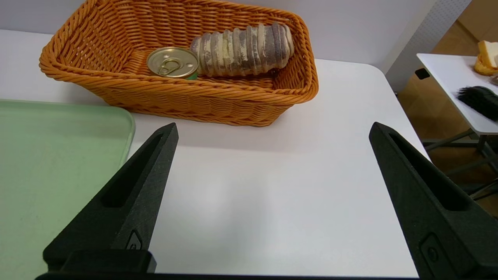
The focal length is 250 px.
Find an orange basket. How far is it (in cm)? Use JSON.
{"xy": [186, 97], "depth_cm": 28.8}
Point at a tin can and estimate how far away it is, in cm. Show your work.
Location: (172, 62)
Opposite edges: (147, 59), (199, 65)
Size in the image = √((199 - 147)² + (65 - 59)²) = 52 px
Physical size ≈ 6.9 cm
Depth = focal length × physical size / size in the image = 250 × 6.9 / 52 = 33.2 cm
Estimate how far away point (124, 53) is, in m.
0.39
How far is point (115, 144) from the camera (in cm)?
30.9
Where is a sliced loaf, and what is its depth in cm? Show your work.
Location: (243, 48)
Opposite edges: (198, 59), (293, 43)
Size in the image = √((293 - 198)² + (59 - 43)²) = 96 px
Physical size ≈ 13.5 cm
Depth = focal length × physical size / size in the image = 250 × 13.5 / 96 = 35.2 cm
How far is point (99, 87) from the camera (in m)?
0.26
